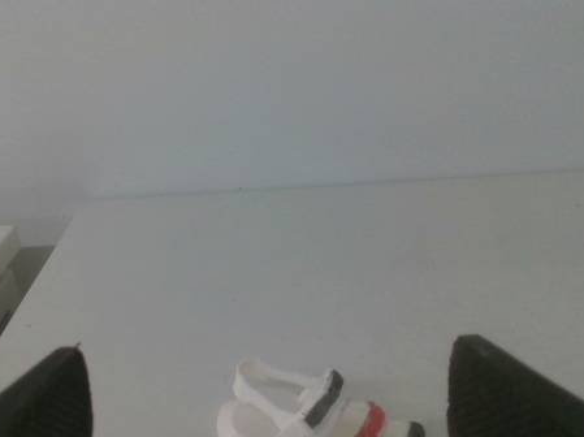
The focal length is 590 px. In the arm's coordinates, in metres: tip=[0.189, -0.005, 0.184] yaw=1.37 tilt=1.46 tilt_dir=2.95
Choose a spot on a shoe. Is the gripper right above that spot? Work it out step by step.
Shoe: pixel (321, 423)
Going straight down, the gripper lands: below the image
Gap right in the image ~ 0.024 m
Gap up in the image ~ 0.118 m
Image right, in the arm's axes = (cos(yaw), sin(yaw)) = (cos(1.37), sin(1.37)) = (0.199, 0.980)
Image up, in the arm's axes = (-sin(yaw), cos(yaw)) = (-0.980, 0.199)
Move = gap right * image right + gap up * image up = 0.024 * (0.199, 0.980) + 0.118 * (-0.980, 0.199) = (-0.111, 0.047) m
Target = tip + move = (0.189, -0.005) + (-0.111, 0.047) = (0.078, 0.042) m
Length of the move = sqrt((-0.111)**2 + 0.047**2) = 0.121 m
Lined up (within 0.02 m)? 0.121 >= 0.02, so no
